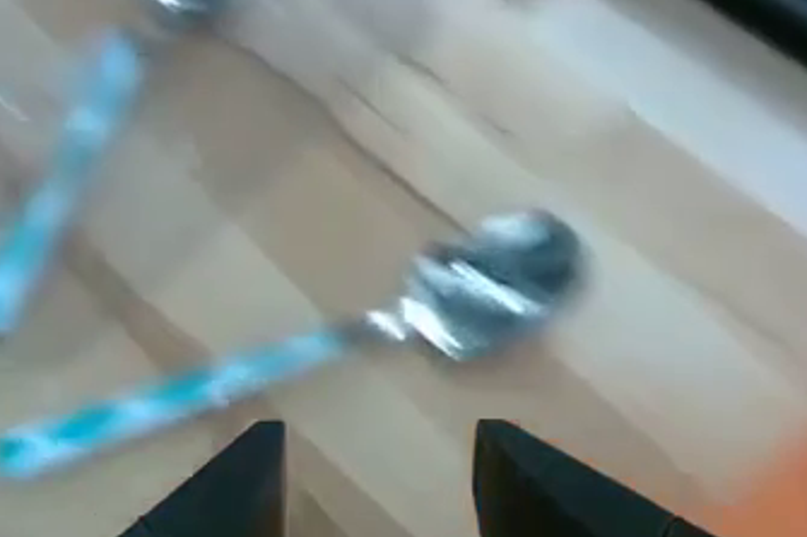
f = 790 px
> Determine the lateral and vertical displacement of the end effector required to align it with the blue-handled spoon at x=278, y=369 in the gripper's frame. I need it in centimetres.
Left: 2.6 centimetres / down: 5.0 centimetres
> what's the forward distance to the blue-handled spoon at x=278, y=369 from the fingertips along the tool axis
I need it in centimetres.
14.5 centimetres
